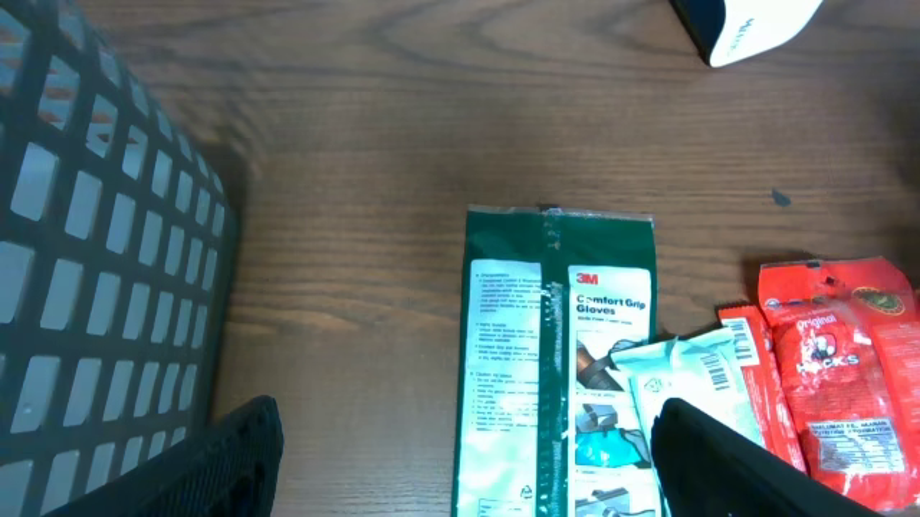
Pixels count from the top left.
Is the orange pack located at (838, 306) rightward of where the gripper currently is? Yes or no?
yes

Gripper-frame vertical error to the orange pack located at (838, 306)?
9.1 cm down

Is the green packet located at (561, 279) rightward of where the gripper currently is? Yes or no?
yes

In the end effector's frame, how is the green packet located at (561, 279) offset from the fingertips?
7.0 cm to the right, 8.7 cm down, 22.2 cm forward

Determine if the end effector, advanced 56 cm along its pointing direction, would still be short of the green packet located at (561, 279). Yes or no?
no

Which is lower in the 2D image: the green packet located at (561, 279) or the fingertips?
the fingertips

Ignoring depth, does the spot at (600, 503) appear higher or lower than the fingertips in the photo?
lower

